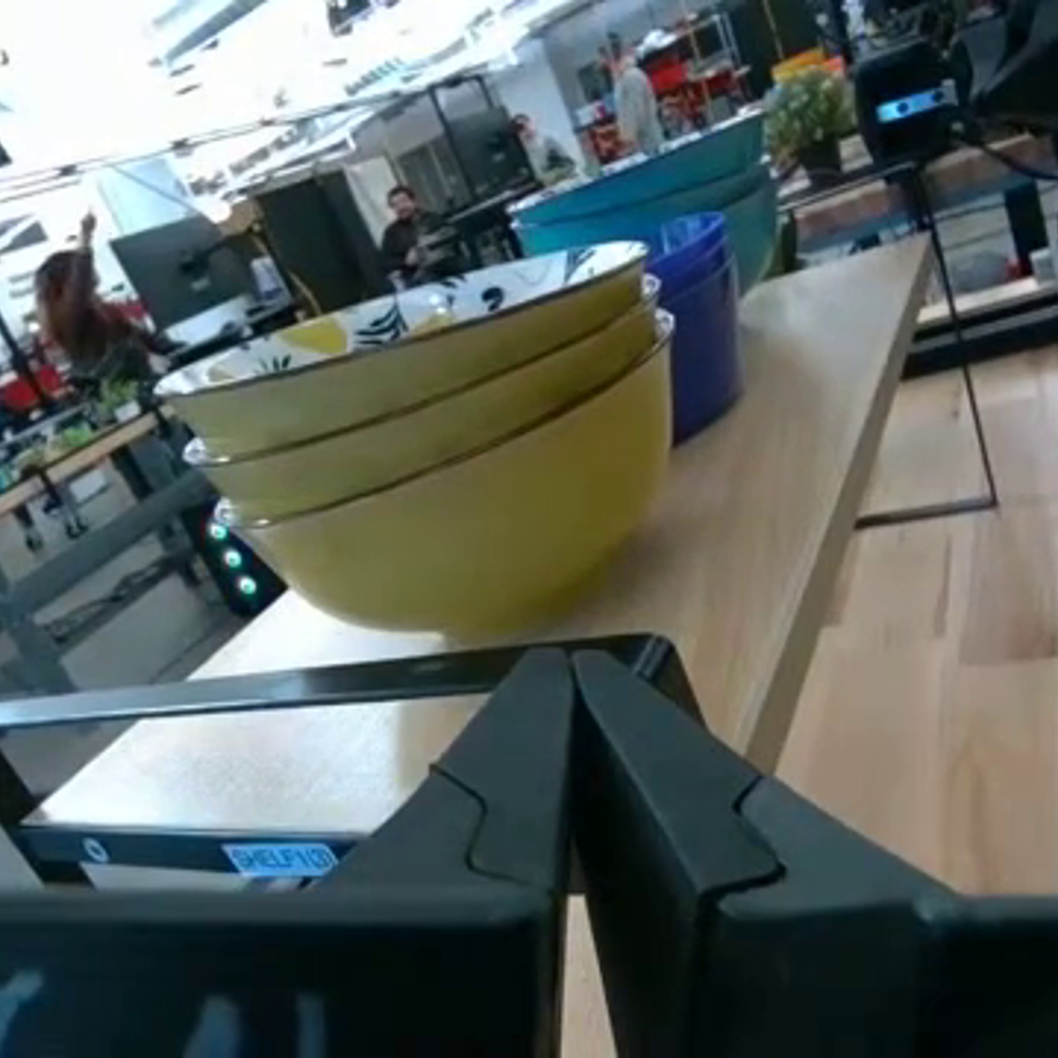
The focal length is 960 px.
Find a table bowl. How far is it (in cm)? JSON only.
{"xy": [354, 365], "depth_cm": 18.2}
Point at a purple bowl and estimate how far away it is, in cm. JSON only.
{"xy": [706, 357], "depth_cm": 31.7}
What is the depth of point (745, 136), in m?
0.403
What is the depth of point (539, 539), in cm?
20.9
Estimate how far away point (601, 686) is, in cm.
9.4
